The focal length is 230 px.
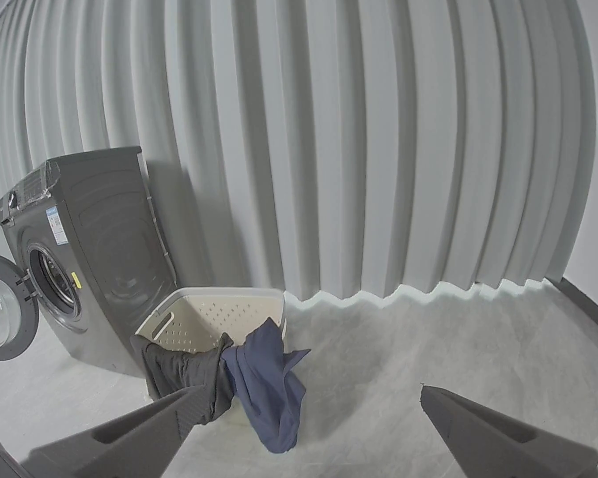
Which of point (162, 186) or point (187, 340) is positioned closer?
point (187, 340)

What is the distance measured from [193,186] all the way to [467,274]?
137.6cm

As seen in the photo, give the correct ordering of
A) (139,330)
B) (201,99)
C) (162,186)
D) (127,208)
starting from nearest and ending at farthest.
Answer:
(139,330) < (127,208) < (201,99) < (162,186)

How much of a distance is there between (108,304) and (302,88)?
3.373ft

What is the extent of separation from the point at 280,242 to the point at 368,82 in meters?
0.779

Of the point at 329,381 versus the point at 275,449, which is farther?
the point at 329,381

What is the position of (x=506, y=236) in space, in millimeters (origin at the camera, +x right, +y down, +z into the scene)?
(1026, -49, 895)

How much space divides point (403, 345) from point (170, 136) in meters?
1.350

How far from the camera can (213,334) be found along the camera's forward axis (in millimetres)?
740

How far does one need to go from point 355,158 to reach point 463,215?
22.59 inches

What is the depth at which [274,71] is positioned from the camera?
2.576ft

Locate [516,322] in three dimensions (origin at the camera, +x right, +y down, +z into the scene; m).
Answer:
(1.047, 0.363, 0.776)

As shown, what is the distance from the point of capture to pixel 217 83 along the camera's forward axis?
2.830 ft

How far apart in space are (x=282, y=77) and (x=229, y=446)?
48.81 inches

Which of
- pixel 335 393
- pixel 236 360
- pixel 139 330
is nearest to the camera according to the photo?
pixel 236 360

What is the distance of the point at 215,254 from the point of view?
1.073 meters

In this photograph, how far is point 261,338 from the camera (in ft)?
1.405

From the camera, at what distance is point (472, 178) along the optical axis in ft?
2.815

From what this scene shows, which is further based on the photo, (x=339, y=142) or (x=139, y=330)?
(x=339, y=142)

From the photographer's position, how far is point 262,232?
101.8 cm

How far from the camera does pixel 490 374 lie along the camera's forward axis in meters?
0.578

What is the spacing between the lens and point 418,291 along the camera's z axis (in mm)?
1095

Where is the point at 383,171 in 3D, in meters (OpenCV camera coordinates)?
(0.336, -0.282, 0.892)
